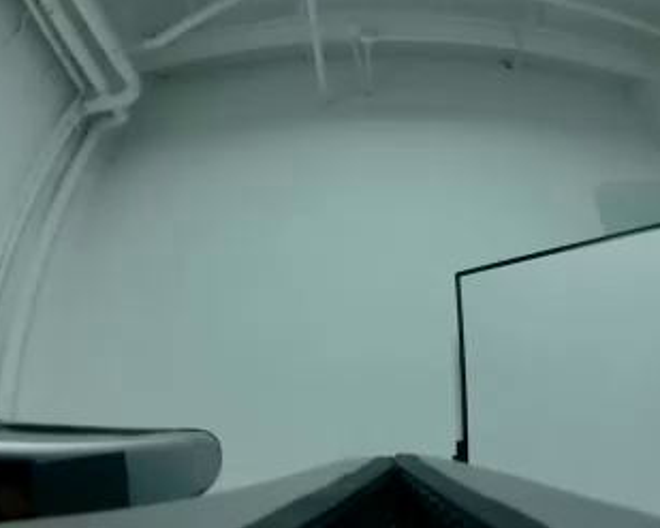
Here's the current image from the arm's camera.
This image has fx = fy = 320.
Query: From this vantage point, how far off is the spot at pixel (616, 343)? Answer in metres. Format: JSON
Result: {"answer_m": 0.63}
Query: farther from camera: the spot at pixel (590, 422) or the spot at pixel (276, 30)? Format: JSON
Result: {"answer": "spot at pixel (276, 30)"}
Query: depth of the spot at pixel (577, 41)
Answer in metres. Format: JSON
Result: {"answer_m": 1.53}
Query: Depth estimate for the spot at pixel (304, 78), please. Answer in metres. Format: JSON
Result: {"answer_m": 2.11}
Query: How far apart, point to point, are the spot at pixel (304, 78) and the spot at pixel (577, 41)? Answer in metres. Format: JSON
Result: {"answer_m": 1.86}
